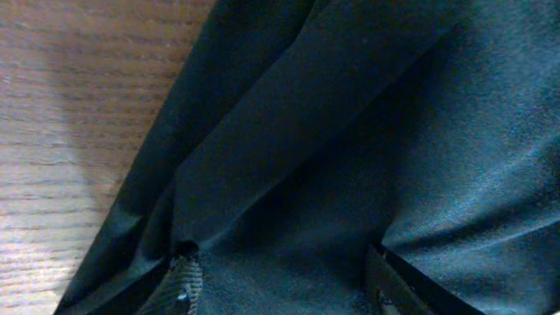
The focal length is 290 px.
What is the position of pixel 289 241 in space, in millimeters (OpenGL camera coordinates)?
(2, -28, -96)

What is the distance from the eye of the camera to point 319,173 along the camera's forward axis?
9.1 cm

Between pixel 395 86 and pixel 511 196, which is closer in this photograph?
pixel 395 86

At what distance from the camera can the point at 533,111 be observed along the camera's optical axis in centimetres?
9.1

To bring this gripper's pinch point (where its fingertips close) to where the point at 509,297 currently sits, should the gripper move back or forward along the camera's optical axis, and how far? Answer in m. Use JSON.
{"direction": "forward", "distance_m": 0.040}

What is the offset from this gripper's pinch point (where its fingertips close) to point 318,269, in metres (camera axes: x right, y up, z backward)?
(0.014, -0.007, -0.008)

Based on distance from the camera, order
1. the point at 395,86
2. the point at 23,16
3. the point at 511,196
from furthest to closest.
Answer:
the point at 511,196
the point at 395,86
the point at 23,16

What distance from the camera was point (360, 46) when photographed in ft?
0.258

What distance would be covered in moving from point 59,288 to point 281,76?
0.096 m

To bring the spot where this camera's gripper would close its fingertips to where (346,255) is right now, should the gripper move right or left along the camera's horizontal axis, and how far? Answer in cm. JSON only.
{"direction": "right", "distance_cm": 2.4}

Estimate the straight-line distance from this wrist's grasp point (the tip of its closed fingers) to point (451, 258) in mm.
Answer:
73

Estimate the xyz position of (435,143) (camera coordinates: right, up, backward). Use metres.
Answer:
(0.050, 0.005, -0.092)

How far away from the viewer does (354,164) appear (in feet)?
0.299

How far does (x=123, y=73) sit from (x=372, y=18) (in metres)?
0.068

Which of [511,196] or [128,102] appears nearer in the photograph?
[128,102]

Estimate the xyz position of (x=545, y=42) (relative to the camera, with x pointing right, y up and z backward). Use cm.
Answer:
(7.7, 3.4, -8.2)

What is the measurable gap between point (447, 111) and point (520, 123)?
0.027m

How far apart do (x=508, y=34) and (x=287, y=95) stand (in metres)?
0.066

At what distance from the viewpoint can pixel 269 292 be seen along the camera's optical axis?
10.5 cm

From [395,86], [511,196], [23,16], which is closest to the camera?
[23,16]

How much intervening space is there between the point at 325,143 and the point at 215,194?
0.121 ft

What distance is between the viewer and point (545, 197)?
0.108m

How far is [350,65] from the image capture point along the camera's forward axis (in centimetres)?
8.0

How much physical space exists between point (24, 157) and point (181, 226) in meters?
0.045

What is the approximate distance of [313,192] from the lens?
93 millimetres

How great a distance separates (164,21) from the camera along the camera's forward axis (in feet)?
0.235
